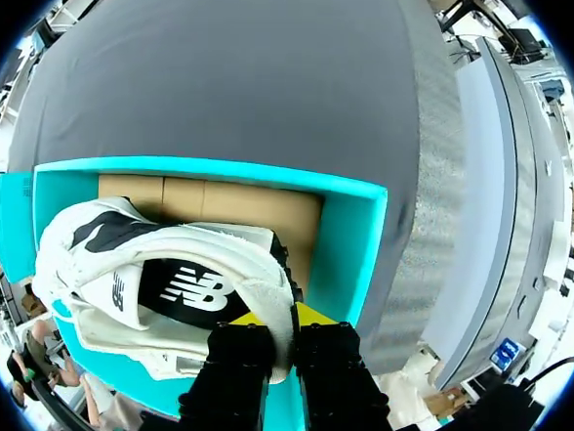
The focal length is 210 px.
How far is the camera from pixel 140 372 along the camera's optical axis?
0.577 ft

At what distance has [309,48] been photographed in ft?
0.747

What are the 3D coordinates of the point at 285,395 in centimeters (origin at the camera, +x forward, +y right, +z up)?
(21.5, -0.1, -25.9)

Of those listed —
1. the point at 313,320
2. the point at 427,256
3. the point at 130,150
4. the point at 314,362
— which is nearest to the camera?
the point at 314,362

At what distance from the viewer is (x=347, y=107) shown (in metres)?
0.240

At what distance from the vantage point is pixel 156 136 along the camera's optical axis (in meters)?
0.231

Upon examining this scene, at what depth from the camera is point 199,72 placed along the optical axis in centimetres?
22.4

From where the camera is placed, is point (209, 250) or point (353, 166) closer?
point (209, 250)

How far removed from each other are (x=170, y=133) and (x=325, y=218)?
23.2 centimetres

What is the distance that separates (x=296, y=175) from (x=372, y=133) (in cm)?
19.6

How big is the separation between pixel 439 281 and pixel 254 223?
33.3cm

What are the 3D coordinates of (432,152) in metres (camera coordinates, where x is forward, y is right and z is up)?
(0.253, 0.228, 0.101)

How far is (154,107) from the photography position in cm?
22.6

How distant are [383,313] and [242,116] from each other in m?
0.352

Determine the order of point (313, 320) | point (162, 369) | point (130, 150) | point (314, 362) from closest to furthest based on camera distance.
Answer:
point (314, 362) < point (313, 320) < point (162, 369) < point (130, 150)

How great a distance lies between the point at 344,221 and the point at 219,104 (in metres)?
0.213

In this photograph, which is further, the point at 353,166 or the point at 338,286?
the point at 353,166

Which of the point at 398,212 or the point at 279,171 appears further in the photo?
the point at 398,212

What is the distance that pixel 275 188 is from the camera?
24.0cm

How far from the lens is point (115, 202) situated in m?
0.132

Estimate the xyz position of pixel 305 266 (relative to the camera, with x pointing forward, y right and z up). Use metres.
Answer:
(0.255, 0.023, -0.064)

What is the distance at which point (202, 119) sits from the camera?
23.3 cm

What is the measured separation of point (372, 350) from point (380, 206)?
1.029ft
